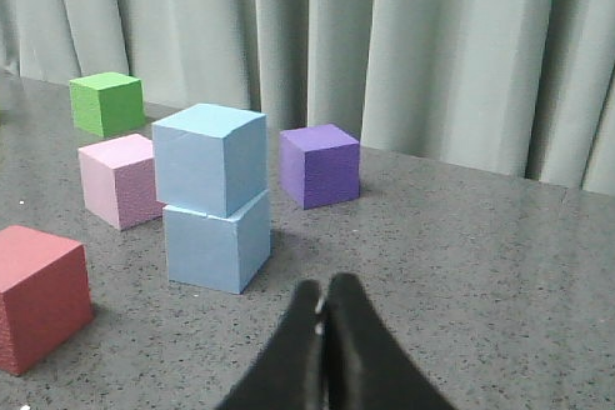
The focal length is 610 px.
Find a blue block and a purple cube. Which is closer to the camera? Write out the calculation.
Blue block: at (210, 148), depth ≈ 41.8 cm
Purple cube: at (319, 156), depth ≈ 56.9 cm
Compare the depths: 41.8 < 56.9
Answer: blue block
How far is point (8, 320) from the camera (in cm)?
35.6
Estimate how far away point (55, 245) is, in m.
0.398
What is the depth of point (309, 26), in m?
0.737
